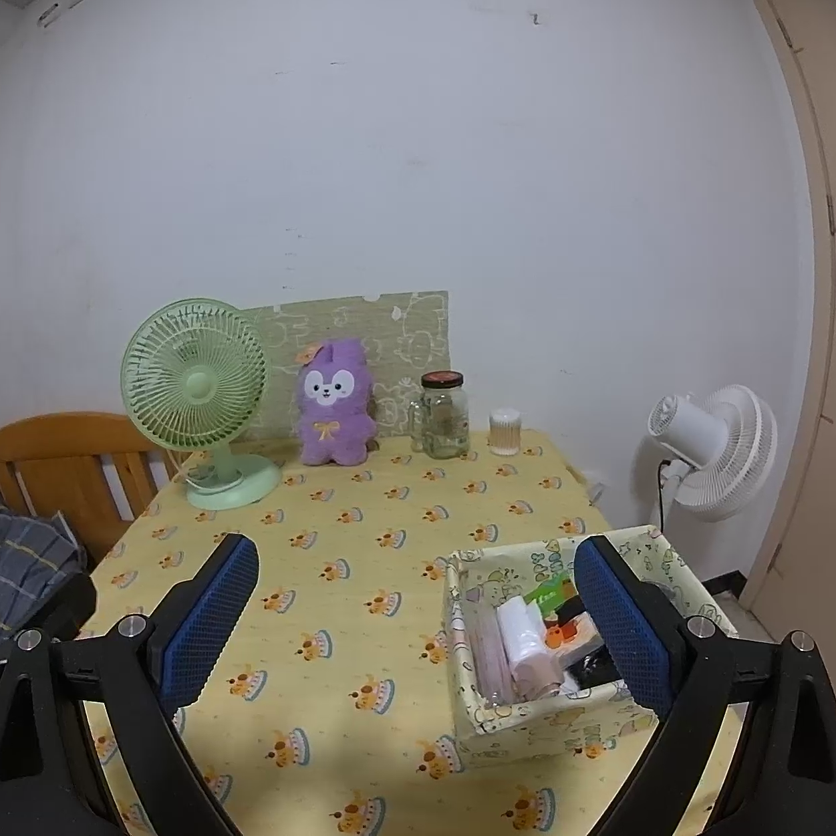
Input: Okay, the purple plush toy versus the green desk fan near (193, 367): which one's closer to the camera? Return JSON.
Output: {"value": "green desk fan"}
Input: Please work out how wide the purple plush toy is. Answer in millimeters. Return JSON.
Output: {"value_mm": 124}
Input: Sanity check: how long is the purple plush toy really in millimeters? Return JSON.
Output: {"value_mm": 219}
Input: If you measured from the camera, would the yellow patterned fabric bin or the white fan near (724, 439) be closer? Return JSON.
Output: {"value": "yellow patterned fabric bin"}
